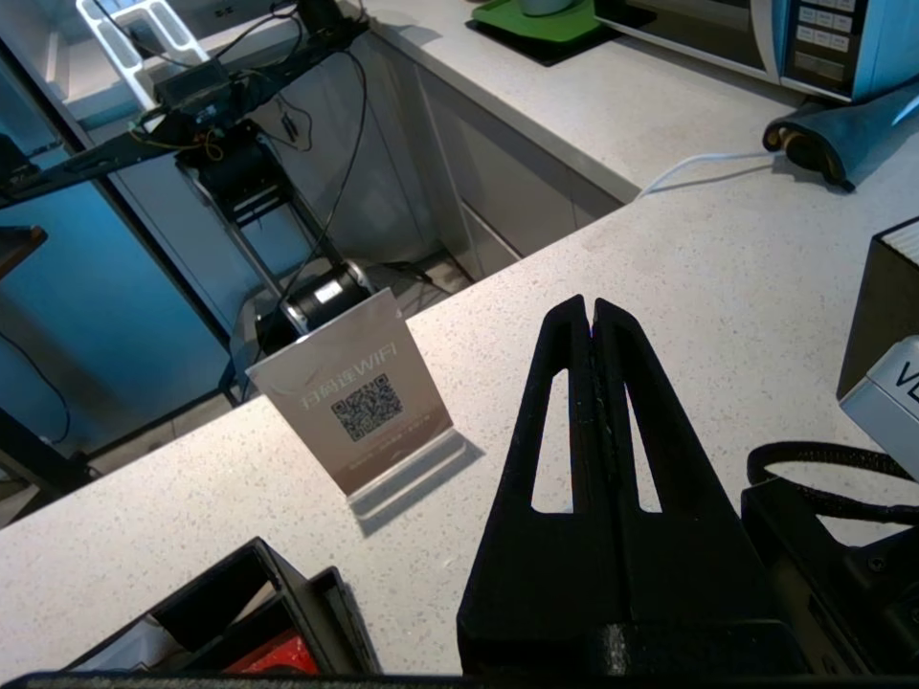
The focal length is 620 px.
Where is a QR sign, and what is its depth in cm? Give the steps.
Pixel: (370, 405)
Edges: (342, 424), (394, 391)
Size in the image = sqrt((394 - 342)^2 + (424 - 391)^2) = 62 px
Actual size: about 4.3 cm
Distance = focal length * actual size / size in the image = 620 * 4.3 / 62 = 43.0 cm
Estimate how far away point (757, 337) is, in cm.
52.0
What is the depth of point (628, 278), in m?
0.595
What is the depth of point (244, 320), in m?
1.633
